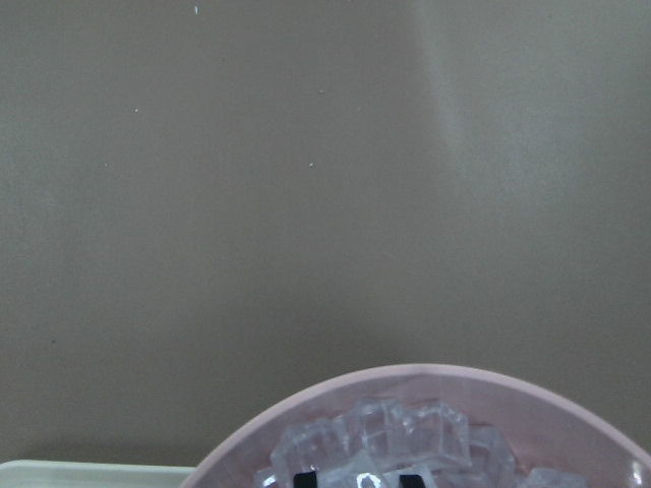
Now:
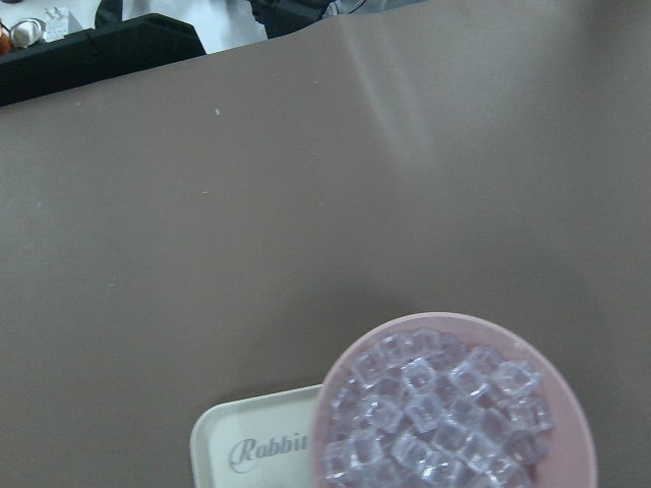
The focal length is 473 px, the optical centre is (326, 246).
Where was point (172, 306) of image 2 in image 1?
[13, 267]
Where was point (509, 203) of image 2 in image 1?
[605, 231]
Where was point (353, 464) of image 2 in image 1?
out of view
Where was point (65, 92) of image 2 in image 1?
out of view
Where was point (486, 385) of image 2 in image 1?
out of view
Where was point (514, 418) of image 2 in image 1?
out of view
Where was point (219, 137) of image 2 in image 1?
[179, 42]
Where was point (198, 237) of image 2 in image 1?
[97, 171]
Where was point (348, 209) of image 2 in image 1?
[345, 183]
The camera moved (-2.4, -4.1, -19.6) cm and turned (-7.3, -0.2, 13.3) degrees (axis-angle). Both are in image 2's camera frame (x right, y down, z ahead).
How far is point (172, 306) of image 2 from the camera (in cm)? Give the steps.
Match in image 1: (13, 267)
Lens distortion: small
Corrected for the turn = (13, 267) rotated by (7.3, 0.2, -13.3) degrees = (24, 278)
Disparity in x = 24 - 172 = -148 px
Pixels from centre = 24 - 326 = -302 px
Depth = (focal length * move right - pixels from centre * move ahead) / disparity = (473 * (-2.4) - (-302) * (-19.6)) / (-148) = (-1135.2 - 5919.2) / (-148) = -7054.4 / (-148) = 47.7 cm
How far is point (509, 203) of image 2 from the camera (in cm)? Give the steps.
Match in image 1: (605, 231)
Lens distortion: small
Corrected for the turn = (605, 231) rotated by (7.3, 0.2, -13.3) degrees = (595, 105)
Disparity in y = 105 - 203 = -98 px
Pixels from centre = 105 - 246 = -141 px
Depth = (focal length * move down - pixels from centre * move ahead) / disparity = (473 * (-4.1) - (-141) * (-19.6)) / (-98) = (-1939.3 - 2763.6) / (-98) = -4702.9 / (-98) = 48.0 cm
